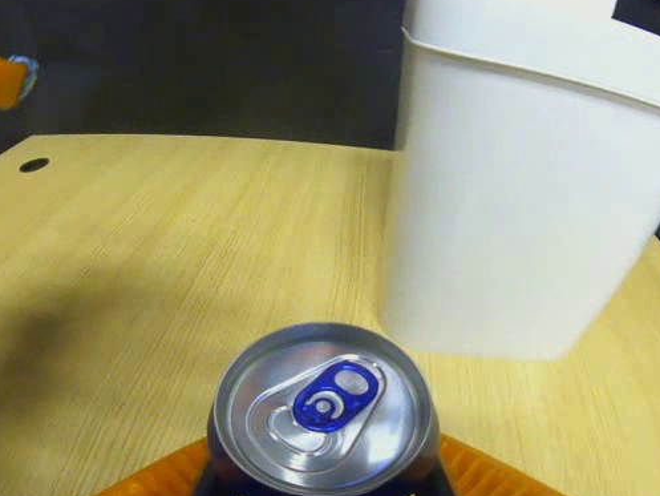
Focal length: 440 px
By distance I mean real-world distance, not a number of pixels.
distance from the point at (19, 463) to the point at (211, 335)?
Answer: 18.9cm.
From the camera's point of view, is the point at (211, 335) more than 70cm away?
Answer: No.
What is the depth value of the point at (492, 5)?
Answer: 16.2cm.
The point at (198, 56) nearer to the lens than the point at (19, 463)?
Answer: No.
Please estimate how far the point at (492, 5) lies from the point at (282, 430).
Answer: 21.4cm.
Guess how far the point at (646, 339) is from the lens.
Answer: 31.7cm.
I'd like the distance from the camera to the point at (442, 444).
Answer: 13.0cm.
